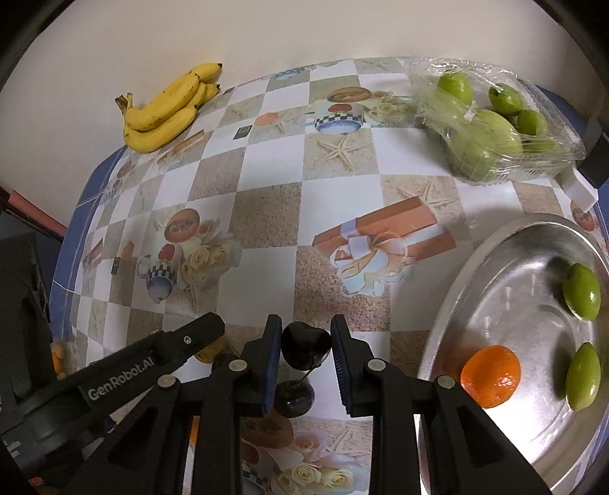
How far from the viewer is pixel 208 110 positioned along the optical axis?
306 millimetres

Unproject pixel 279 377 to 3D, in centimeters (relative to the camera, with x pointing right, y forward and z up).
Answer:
(-1.7, 15.0, -8.2)

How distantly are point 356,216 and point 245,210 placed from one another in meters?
0.099

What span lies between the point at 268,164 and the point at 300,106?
98mm

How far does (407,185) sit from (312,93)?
0.183 metres

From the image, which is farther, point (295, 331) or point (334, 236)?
point (334, 236)

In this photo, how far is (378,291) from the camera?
150 mm

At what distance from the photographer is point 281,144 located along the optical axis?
219mm

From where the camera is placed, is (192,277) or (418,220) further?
(192,277)

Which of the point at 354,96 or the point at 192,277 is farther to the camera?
the point at 354,96

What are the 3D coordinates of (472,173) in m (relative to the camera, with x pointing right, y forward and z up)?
(0.134, 0.139, 0.070)

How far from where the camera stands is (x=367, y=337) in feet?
0.469

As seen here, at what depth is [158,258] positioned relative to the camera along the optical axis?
219 millimetres

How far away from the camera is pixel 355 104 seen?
21.4 centimetres

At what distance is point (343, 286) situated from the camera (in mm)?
158

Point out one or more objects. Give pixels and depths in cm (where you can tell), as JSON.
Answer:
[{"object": "bare off-white wall", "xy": [95, 50]}, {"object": "checkered tablecloth", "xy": [266, 213], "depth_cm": 19.6}]

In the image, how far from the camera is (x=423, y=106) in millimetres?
149

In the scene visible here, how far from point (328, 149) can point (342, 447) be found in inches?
9.67
